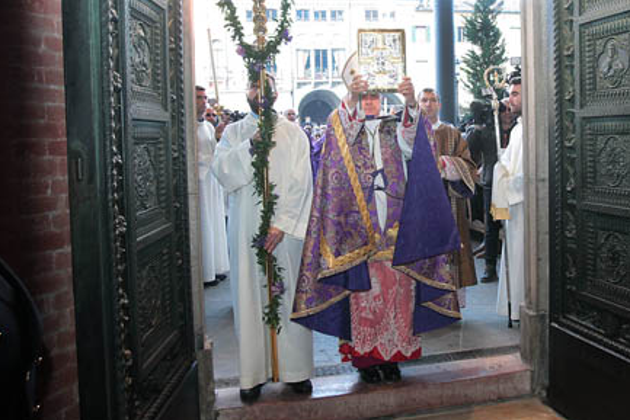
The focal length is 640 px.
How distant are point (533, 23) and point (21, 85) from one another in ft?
9.46

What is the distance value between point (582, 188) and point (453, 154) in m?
1.80

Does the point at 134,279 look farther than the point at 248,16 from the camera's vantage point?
No

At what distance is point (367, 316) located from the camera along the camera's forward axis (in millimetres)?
4055

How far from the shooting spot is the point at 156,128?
289 cm

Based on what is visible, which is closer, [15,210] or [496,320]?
[15,210]

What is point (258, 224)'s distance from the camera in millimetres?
4032

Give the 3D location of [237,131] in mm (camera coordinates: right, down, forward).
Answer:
(-495, -514, 4252)

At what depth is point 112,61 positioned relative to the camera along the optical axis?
2.34 meters

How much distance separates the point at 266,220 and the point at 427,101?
2.17 metres

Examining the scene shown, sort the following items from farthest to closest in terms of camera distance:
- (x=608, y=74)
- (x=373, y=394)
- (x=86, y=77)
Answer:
(x=373, y=394) > (x=608, y=74) > (x=86, y=77)

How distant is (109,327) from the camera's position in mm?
2349

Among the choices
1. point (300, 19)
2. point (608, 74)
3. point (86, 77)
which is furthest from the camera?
point (300, 19)

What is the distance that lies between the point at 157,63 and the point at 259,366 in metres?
1.96

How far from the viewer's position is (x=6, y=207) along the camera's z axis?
9.47ft

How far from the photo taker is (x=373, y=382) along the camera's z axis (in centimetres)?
410

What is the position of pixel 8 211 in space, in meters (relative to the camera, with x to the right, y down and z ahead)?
(-1.29, 0.01, 2.89)

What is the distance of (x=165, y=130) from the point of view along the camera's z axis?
3029mm

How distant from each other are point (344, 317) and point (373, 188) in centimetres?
85

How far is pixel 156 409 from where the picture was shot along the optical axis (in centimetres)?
279

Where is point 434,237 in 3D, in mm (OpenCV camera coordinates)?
(748, 173, 3931)

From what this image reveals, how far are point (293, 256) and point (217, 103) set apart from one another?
2767 millimetres

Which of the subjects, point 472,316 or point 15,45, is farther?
point 472,316
